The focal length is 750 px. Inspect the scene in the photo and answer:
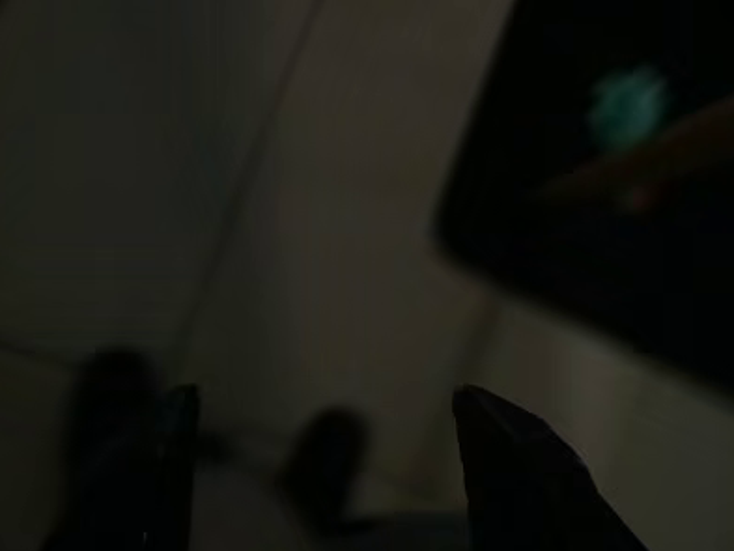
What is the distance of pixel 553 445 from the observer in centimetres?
9.3

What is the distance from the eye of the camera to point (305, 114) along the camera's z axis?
25.54 inches

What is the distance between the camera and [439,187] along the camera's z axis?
0.719 meters

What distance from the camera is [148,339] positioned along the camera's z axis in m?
0.593

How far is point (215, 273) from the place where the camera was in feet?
2.030

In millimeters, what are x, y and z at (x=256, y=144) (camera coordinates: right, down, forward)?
(-93, -109, 630)

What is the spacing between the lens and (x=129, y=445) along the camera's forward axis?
0.087 meters

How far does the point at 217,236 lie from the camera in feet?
2.027

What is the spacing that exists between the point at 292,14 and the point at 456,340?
336 millimetres

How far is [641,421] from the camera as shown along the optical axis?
0.897m

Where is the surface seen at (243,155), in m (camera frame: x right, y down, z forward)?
(-0.104, -0.100, 0.625)

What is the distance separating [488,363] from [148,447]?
2.292 feet

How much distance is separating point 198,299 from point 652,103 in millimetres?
539

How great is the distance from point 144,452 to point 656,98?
2.783 ft

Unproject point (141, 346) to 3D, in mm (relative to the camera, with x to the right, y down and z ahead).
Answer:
(-184, 57, 591)

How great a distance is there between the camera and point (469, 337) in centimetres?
75.0
